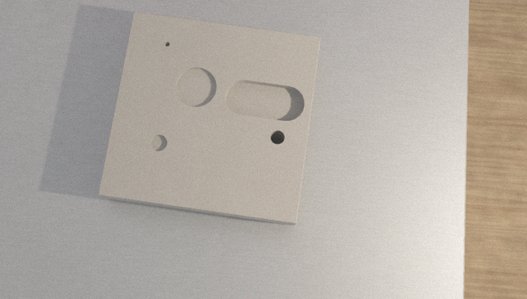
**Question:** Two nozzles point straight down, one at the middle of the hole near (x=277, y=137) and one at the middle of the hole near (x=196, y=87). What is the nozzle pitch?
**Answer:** Approx. 9.6 centimetres

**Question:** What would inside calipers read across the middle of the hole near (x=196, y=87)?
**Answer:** Approx. 4.1 centimetres

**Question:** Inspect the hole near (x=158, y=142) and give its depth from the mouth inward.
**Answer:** Approx. 0.4 centimetres

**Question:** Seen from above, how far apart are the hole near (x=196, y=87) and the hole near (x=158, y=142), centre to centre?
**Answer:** Approx. 6.7 centimetres

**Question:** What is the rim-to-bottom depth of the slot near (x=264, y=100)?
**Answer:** Approx. 1.0 centimetres

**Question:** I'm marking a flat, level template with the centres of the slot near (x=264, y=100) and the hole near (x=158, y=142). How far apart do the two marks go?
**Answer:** Approx. 11.3 centimetres

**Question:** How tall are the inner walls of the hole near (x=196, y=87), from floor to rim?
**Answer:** Approx. 0.4 centimetres

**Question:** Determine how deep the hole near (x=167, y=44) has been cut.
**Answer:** Approx. 0.5 centimetres

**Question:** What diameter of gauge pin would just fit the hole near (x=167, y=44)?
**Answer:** Approx. 0.5 centimetres

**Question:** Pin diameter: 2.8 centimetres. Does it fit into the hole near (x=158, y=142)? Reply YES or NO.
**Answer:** NO

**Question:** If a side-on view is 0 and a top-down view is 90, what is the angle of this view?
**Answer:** Approx. 80 degrees

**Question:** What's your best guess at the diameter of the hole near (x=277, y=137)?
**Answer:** Approx. 1.4 centimetres

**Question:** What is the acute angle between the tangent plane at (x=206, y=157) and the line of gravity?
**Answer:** Approx. 90 degrees

